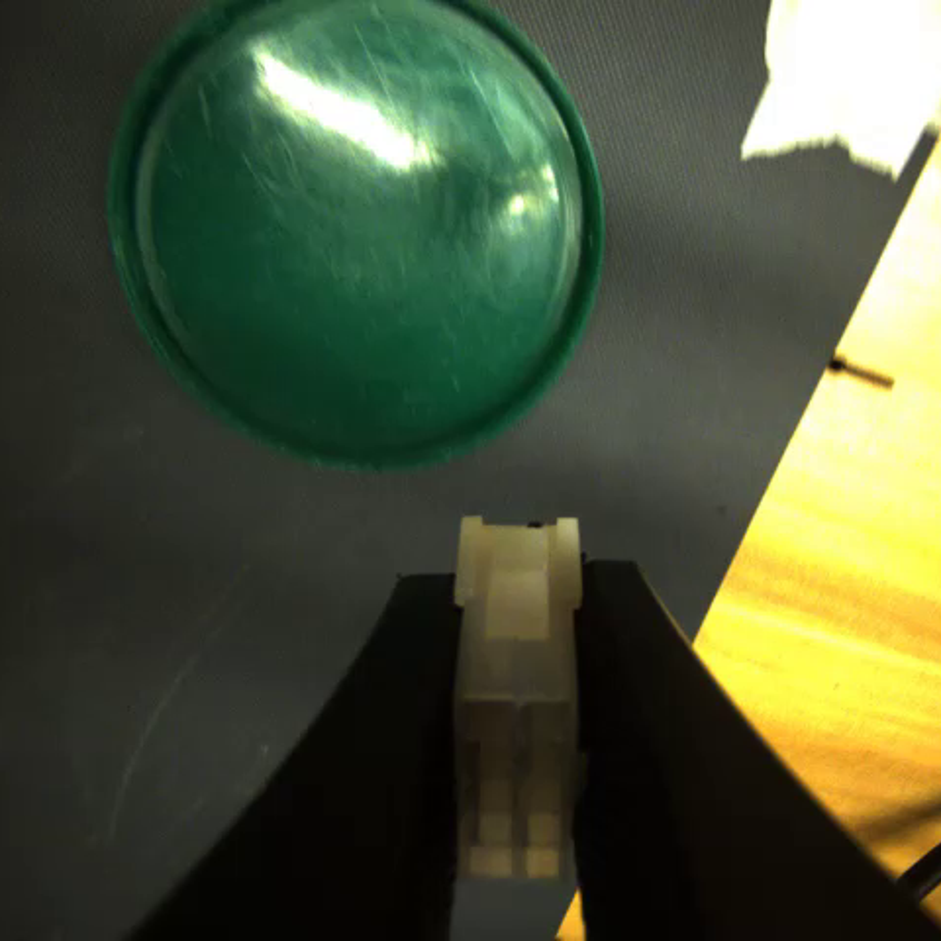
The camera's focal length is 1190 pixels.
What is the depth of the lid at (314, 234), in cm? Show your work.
Actual size ≈ 8.0 cm
Endpoints: (110, 234), (602, 234)
Apparent size = 602 − 110 = 492 px
Depth = focal length × actual size / apparent size = 1190 × 8.0 / 492 = 19.3 cm
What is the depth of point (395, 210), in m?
0.19
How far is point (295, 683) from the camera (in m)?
0.23
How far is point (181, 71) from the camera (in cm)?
18.4
